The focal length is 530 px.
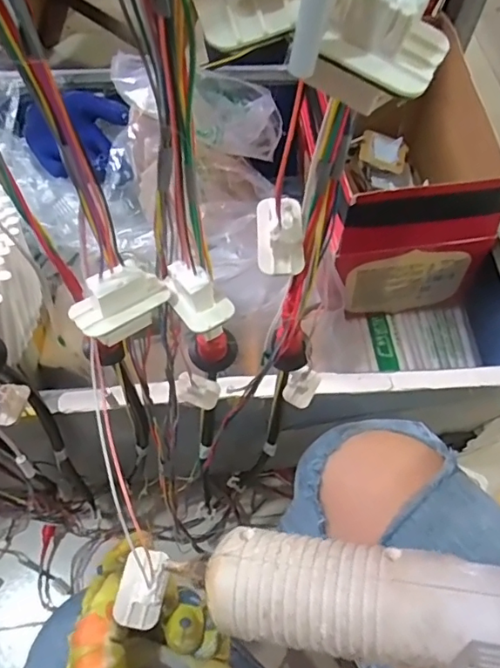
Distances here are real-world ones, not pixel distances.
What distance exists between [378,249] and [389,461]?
265 millimetres

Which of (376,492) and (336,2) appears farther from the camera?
(376,492)

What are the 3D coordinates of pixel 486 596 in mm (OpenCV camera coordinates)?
(78, 87, 175)

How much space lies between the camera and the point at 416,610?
180mm

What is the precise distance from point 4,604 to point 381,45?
770 mm

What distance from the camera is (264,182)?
2.045ft

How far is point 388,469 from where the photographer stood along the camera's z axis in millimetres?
364

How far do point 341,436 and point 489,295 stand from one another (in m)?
0.38

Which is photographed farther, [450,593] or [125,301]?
[125,301]

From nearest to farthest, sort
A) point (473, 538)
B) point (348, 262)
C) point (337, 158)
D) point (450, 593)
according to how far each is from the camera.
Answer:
point (450, 593), point (337, 158), point (473, 538), point (348, 262)

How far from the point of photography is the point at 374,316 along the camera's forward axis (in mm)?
686

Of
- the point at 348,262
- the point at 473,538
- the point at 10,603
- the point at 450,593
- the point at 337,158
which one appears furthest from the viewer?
the point at 10,603

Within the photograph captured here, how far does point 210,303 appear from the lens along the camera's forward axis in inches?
8.91

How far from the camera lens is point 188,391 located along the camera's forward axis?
37.9 centimetres

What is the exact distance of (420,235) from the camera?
550mm

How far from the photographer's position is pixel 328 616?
18.8 centimetres

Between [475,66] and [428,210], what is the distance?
0.84 metres

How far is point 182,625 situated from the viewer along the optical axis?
0.24 meters

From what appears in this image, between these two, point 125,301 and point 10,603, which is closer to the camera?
point 125,301

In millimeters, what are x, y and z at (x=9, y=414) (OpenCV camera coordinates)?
(-163, 55, 358)

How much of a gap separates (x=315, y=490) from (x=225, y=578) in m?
0.19

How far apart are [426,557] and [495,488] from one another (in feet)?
2.11

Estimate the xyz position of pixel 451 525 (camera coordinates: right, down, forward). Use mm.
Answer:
(133, 126, 349)
